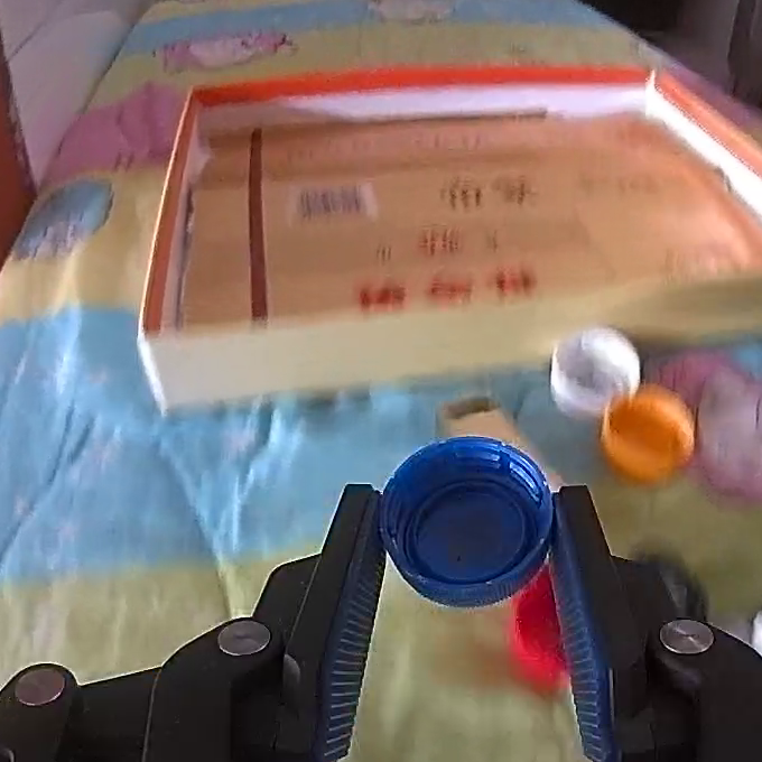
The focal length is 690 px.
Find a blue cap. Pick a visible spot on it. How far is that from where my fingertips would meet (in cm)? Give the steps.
Where the fingertips would meet: pixel (470, 506), depth ≈ 13.1 cm
Blue cap: pixel (468, 507), depth ≈ 12.1 cm
Ahead = object depth - fingertip depth = 12.1 - 13.1 = -1.0 cm
Right of the fingertips ≈ 0.0 cm
Down from the fingertips ≈ -0.3 cm
Straight-line distance = √(ahead² + right² + down²) = √((-1.0)² + 0.0² + (-0.3)²) = 1.0 cm
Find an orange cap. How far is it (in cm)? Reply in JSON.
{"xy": [649, 430], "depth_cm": 22.2}
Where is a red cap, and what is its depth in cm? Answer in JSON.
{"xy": [537, 643], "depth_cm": 16.1}
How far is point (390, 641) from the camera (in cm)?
16.7
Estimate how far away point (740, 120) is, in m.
0.476
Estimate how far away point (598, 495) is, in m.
0.208
